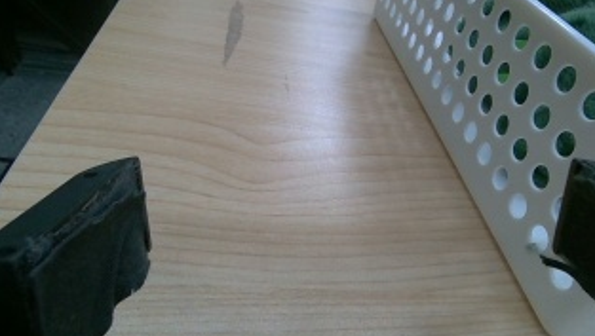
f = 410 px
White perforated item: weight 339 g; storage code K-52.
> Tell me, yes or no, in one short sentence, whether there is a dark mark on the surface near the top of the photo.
Yes, there is a dark mark on the surface near the top.
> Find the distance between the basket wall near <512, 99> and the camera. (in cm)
16.9 centimeters from the camera.
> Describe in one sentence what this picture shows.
A gripper's dark jaws are seen at the left and right edges above a light wood-grain surface, with a white plastic piece full of holes on the right.
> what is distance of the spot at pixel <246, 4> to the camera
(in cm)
Depth: 29.9 centimeters.
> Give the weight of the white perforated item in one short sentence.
The white perforated item weighs 339 g.
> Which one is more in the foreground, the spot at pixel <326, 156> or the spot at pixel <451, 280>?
The spot at pixel <451, 280> is nearer the lens.
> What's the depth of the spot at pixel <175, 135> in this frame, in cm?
Maybe 18.3 centimeters.
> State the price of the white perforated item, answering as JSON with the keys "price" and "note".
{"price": null, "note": "The price can't be told from the photo."}
